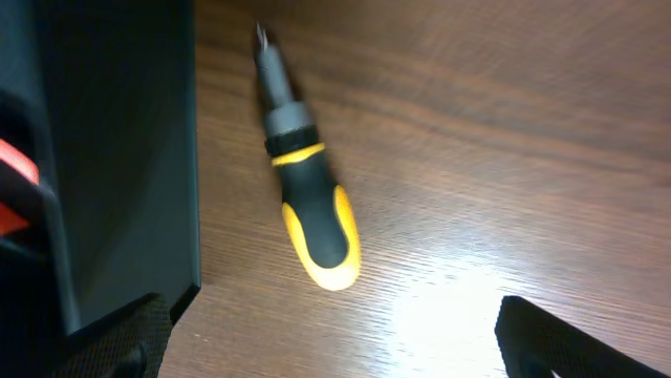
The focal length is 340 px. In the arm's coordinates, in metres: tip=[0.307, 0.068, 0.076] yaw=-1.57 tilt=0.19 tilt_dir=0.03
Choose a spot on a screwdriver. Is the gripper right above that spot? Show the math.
Screwdriver: pixel (318, 214)
Where the gripper would land: (333, 238)
Gap right in the image ≈ -0.006 m
Gap up in the image ≈ 0.011 m
Image right, in the arm's axes = (cos(yaw), sin(yaw)) = (cos(-1.57), sin(-1.57)) = (0.001, -1.000)
Image up, in the arm's axes = (-sin(yaw), cos(yaw)) = (1.000, 0.001)
Move = gap right * image right + gap up * image up = -0.006 * (0.001, -1.000) + 0.011 * (1.000, 0.001) = (0.011, 0.006) m
New position = tip + move = (0.307, 0.068) + (0.011, 0.006) = (0.318, 0.074) m
Length of the move = sqrt(0.011^2 + 0.006^2) = 0.013 m
Lined up (within 0.02 m)? 0.013 < 0.02, so yes
